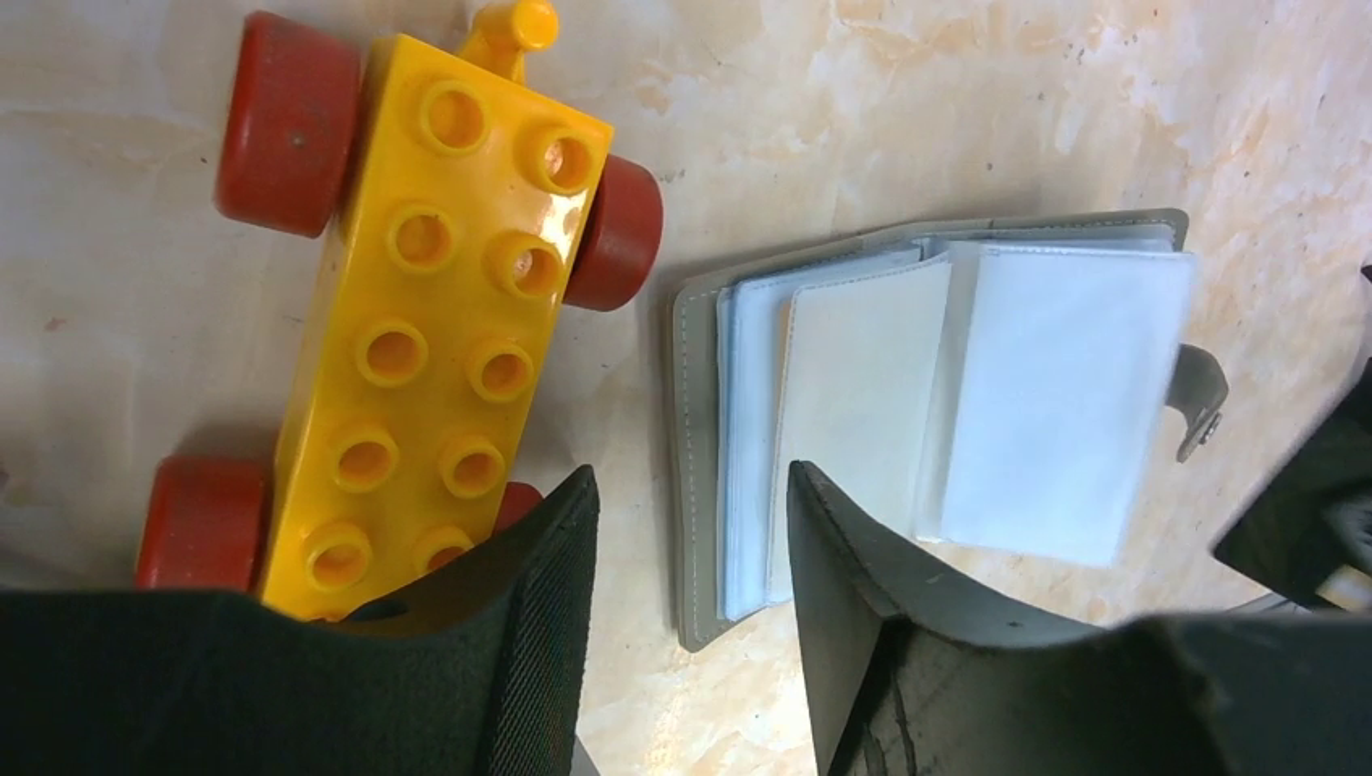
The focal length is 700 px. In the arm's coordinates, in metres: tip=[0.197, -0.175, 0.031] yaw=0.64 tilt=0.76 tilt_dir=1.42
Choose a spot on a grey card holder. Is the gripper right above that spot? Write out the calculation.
Grey card holder: at (1141, 225)
Where the gripper would land: (651, 446)
Offset right in the picture ≈ 0.127 m
Offset up in the picture ≈ 0.047 m
Picture right, in the arm's axes = (cos(yaw), sin(yaw)) = (cos(0.64), sin(0.64)) = (0.802, 0.597)
Picture up, in the arm's axes = (-sin(yaw), cos(yaw)) = (-0.597, 0.802)
Move = offset right × picture right + offset up × picture up = 0.127 × (0.802, 0.597) + 0.047 × (-0.597, 0.802) = (0.074, 0.114) m
Goal = tip + move = (0.197, -0.175) + (0.074, 0.114) = (0.271, -0.061) m
Distance to move = √(0.074² + 0.114²) = 0.136 m
Lined up (within 0.02 m)? 0.136 ≥ 0.02, so no
